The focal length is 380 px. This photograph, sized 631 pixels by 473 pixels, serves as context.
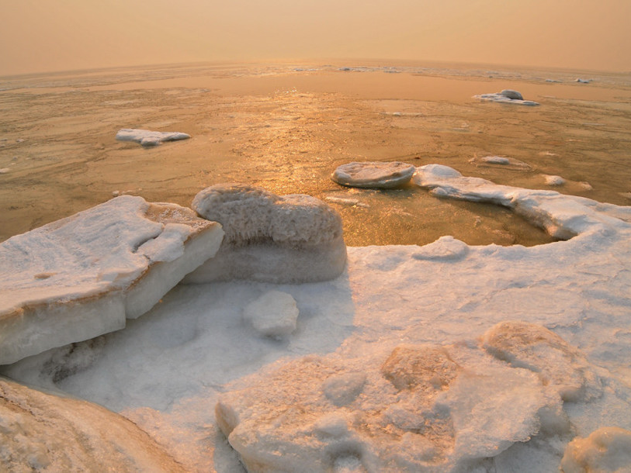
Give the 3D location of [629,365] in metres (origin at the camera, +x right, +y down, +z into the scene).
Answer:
(1.59, 0.65, 1.91)

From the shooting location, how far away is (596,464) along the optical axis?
4.17 feet

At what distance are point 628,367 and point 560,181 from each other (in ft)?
12.4

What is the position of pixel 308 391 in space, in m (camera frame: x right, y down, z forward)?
(-0.03, 0.68, 1.64)

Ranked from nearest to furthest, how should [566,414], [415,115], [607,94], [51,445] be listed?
[51,445] → [566,414] → [415,115] → [607,94]

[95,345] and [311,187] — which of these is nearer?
[95,345]

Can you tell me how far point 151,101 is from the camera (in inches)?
497

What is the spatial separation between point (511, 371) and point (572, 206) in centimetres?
282

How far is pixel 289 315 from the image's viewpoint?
7.25 ft

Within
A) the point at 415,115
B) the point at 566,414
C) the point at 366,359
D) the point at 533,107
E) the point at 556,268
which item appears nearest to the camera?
the point at 566,414

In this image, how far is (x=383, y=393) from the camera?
5.34 ft

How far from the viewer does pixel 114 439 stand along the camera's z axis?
139 centimetres

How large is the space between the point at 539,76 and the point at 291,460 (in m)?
36.0

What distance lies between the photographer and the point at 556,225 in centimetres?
359

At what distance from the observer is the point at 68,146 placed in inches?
273

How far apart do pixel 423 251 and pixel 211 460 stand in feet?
7.06

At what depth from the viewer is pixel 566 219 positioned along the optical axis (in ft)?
11.5

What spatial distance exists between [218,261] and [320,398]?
135cm

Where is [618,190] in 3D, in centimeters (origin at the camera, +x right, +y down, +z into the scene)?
(381, -58, 475)

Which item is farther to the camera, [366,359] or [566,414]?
[366,359]

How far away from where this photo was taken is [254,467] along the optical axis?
1373 mm

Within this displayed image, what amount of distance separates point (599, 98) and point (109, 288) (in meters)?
18.6
